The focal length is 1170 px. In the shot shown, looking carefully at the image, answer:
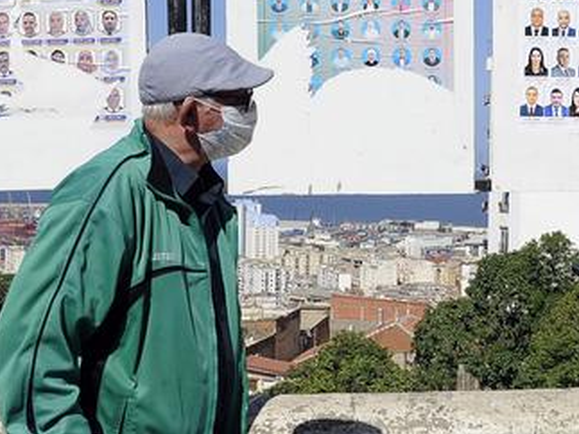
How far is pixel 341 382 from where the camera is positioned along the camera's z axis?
6412 centimetres

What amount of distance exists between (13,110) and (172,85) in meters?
1.14

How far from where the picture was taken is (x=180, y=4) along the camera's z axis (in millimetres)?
3263

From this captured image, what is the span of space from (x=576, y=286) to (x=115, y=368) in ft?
215

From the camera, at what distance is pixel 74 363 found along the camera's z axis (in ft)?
7.60

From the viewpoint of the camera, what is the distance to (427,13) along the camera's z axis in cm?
345

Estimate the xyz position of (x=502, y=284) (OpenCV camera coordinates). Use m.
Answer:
(12.58, 3.96, 68.87)

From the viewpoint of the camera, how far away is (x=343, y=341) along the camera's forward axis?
7178 centimetres

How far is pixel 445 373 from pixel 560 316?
9.45 m

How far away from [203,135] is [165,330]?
1.40 ft

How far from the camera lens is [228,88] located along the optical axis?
2496 millimetres

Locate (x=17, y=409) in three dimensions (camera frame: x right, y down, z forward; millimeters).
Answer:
(-511, 361, 2297)

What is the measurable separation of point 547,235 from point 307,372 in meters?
17.5

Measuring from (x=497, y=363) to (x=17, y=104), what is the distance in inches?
2403

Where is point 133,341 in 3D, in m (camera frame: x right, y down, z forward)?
(-0.31, 0.25, 2.40)

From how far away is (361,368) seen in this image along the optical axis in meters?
65.1

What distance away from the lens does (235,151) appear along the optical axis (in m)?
2.59

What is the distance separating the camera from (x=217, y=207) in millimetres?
2663
